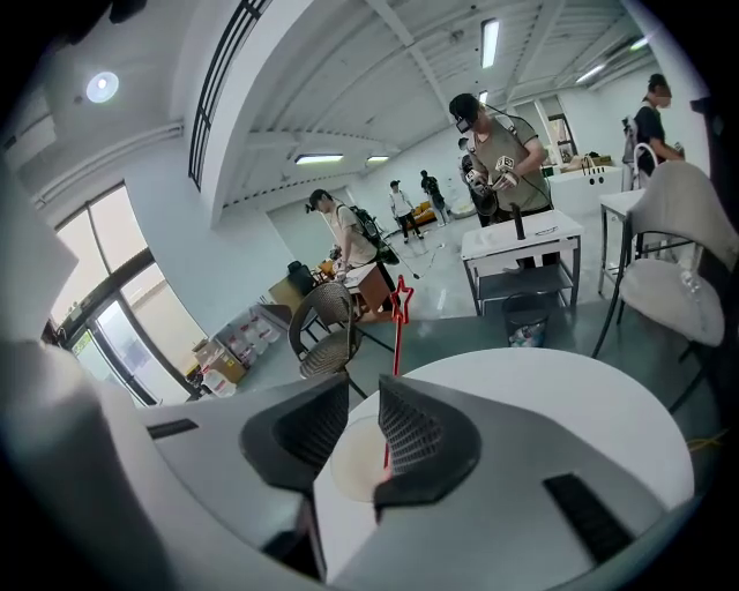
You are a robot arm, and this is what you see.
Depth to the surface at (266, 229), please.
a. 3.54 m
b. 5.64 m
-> a
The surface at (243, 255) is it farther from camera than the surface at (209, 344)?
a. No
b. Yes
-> b
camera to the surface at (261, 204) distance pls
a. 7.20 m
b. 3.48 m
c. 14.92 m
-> b
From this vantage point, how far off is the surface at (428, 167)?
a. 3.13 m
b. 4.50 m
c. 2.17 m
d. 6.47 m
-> b
